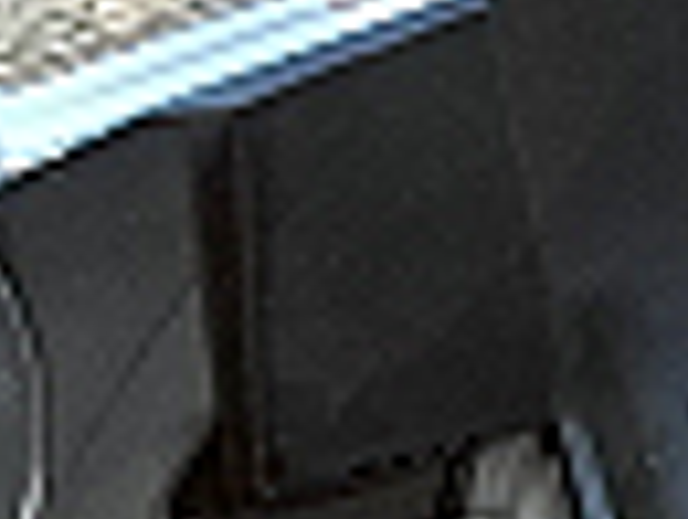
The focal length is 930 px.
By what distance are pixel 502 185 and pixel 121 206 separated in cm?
22.1

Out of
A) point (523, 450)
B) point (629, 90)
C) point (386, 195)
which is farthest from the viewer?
point (386, 195)

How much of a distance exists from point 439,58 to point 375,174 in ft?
0.247

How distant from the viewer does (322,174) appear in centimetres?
54.8

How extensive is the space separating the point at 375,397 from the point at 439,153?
13.7 centimetres

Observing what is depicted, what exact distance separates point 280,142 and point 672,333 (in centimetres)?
27.6

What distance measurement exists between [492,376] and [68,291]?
0.843ft

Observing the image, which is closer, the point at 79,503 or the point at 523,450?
the point at 523,450

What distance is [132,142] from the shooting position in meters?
0.573

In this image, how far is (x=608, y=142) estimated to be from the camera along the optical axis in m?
0.423

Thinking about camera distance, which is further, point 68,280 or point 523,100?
point 68,280

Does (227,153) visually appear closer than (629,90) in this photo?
No

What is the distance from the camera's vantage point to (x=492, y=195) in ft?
1.583

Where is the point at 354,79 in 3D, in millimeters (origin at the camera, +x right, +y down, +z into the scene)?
(9, -104, 559)

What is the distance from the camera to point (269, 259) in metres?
0.547

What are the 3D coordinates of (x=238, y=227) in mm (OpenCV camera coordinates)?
(-57, -17, 556)

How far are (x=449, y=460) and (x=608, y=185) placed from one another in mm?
153

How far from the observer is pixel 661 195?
1.323 ft

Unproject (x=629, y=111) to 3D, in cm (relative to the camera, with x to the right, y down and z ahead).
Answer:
(13.3, -7.0, 42.2)

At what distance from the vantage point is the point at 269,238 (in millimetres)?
552

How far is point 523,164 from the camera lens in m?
0.444

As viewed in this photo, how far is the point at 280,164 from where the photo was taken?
0.567 meters

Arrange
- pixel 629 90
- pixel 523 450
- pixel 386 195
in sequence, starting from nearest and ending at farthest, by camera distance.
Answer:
pixel 523 450, pixel 629 90, pixel 386 195
